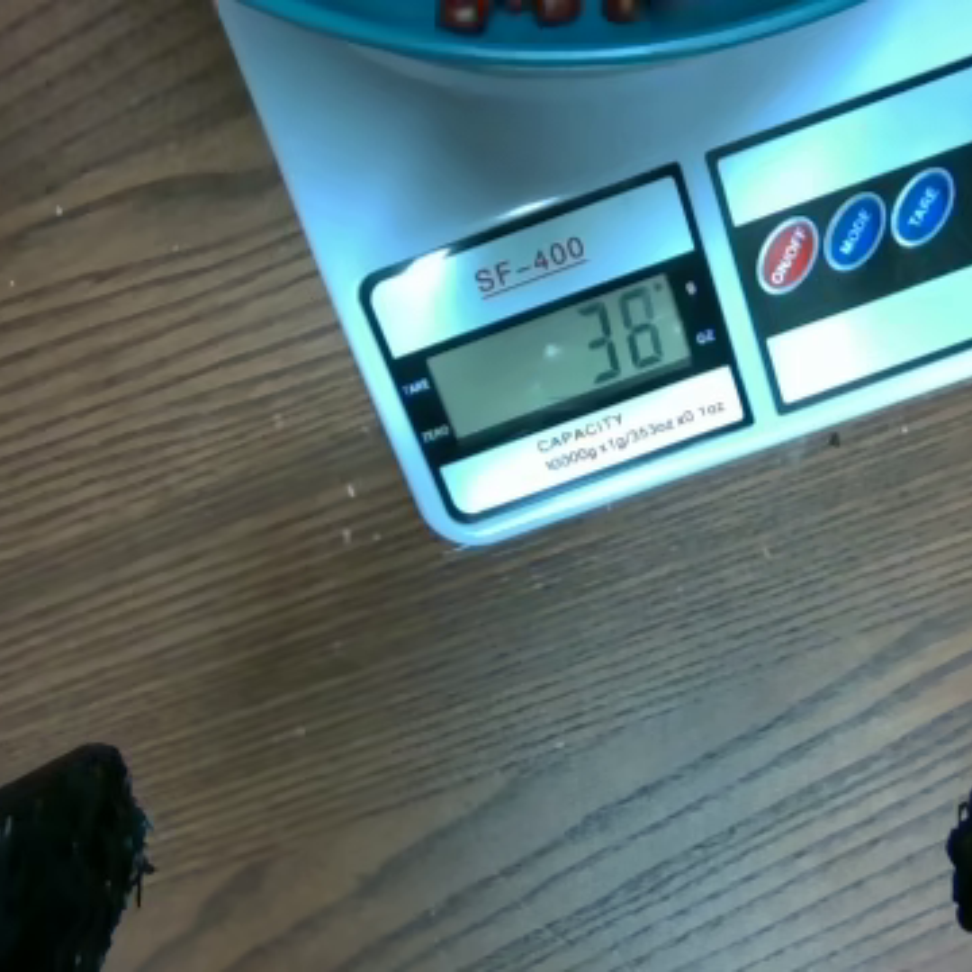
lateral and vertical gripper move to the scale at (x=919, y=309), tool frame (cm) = right: 7.4; up: 2.5
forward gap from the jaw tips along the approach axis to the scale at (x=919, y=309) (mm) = 110
